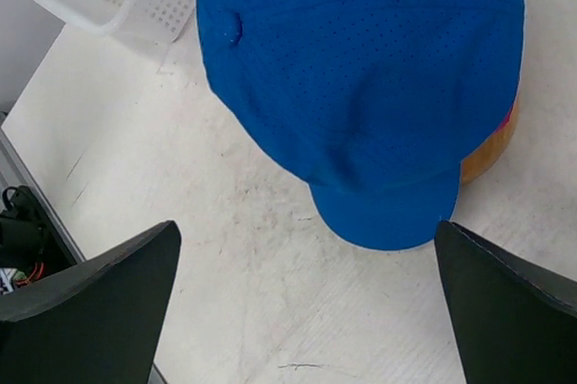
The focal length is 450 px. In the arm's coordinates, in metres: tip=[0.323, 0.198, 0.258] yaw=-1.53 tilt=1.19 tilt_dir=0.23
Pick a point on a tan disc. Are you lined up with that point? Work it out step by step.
Tan disc: at (491, 151)
Where the gripper would land if lowered straight down: (439, 275)
Error right in the image ≈ 0.052 m
Error up in the image ≈ 0.092 m
Image right, in the arm's axes = (cos(yaw), sin(yaw)) = (cos(-1.53), sin(-1.53)) = (0.041, -0.999)
Image up, in the arm's axes = (-sin(yaw), cos(yaw)) = (0.999, 0.041)
Move = error right · image right + error up · image up = 0.052 · (0.041, -0.999) + 0.092 · (0.999, 0.041) = (0.094, -0.048) m
Goal = tip + move = (0.323, 0.198) + (0.094, -0.048) = (0.417, 0.150) m
Length of the move = √(0.094² + (-0.048)²) = 0.106 m
Lined up (within 0.02 m)? 0.106 ≥ 0.02, so no
